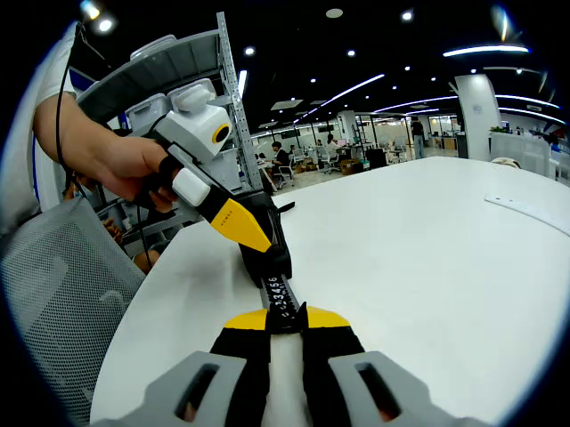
Prompt: the depth at the case at column 280, row 258? Round it.
Response: 7 in.

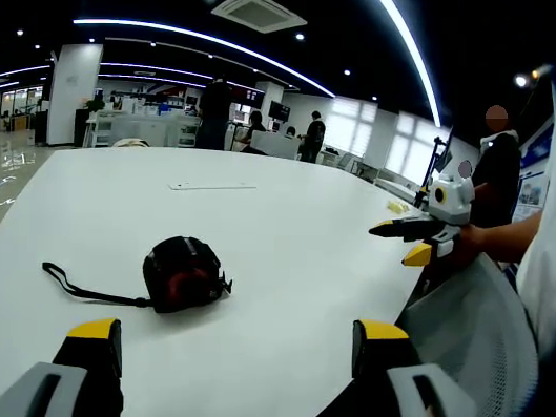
Prompt: the depth at the tape measure at column 184, row 273? Round it.
Response: 8 in.

